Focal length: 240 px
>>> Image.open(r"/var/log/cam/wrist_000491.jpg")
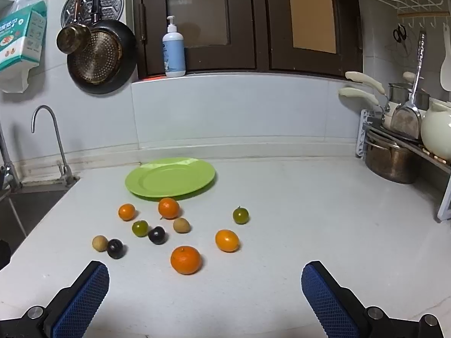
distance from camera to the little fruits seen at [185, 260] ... 11.7 in
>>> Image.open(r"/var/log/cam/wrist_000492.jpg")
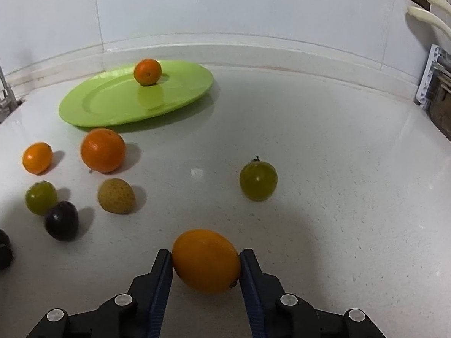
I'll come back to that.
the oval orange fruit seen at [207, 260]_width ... 1.3 in
